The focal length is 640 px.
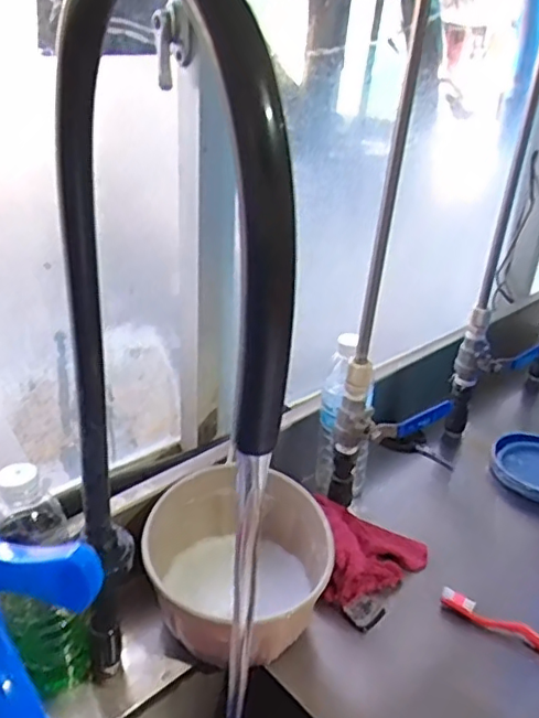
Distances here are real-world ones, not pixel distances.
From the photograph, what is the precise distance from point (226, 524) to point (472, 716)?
0.927 feet

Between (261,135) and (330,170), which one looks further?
(330,170)

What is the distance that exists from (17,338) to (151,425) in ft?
0.684

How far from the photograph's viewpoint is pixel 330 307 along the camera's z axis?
898mm

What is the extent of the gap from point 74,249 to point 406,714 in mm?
481

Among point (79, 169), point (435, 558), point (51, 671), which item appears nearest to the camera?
point (79, 169)

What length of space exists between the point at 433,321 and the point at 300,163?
506 millimetres

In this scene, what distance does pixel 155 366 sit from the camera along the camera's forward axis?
29.32 inches

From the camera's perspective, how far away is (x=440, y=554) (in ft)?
2.378

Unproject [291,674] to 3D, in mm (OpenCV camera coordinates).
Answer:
(20, 281, 580)

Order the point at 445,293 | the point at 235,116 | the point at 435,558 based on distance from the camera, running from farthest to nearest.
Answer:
the point at 445,293
the point at 435,558
the point at 235,116

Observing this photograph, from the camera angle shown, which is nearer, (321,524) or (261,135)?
(261,135)

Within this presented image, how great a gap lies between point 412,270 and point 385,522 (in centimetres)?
50.8

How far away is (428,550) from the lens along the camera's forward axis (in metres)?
0.724

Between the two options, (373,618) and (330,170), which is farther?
(330,170)

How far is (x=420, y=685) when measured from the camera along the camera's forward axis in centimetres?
59.3

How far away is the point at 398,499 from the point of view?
0.797m

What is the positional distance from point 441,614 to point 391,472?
0.701 feet

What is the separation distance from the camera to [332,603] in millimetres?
647

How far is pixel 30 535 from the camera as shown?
0.497m

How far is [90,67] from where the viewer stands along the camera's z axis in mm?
317

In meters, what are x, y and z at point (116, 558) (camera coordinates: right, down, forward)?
(-0.122, 0.158, 0.510)

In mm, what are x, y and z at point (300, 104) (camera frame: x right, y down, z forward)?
(36, -296, 732)
